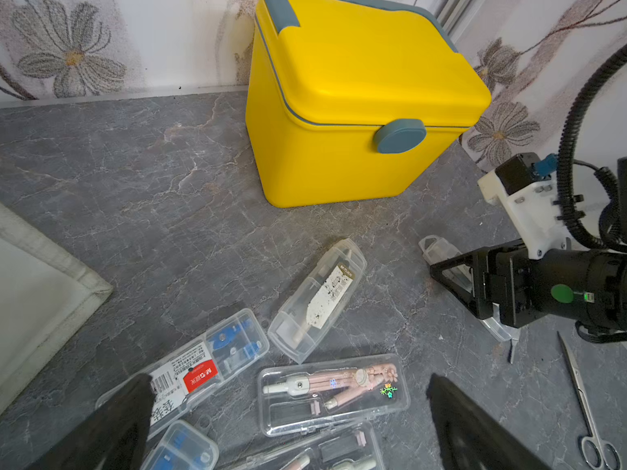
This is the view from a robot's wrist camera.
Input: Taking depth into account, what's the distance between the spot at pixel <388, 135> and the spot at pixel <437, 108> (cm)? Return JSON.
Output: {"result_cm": 5.0}
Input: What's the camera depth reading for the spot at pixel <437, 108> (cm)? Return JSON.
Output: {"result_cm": 24.4}
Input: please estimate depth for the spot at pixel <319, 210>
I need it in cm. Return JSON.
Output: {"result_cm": 33.1}
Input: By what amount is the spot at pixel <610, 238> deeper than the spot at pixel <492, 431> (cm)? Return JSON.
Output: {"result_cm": 14.0}
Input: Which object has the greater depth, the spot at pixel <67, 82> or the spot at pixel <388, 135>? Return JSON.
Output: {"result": "spot at pixel <67, 82>"}
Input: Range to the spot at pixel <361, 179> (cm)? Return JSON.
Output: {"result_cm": 30.8}
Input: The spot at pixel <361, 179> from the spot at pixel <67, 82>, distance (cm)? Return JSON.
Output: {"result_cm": 35.5}
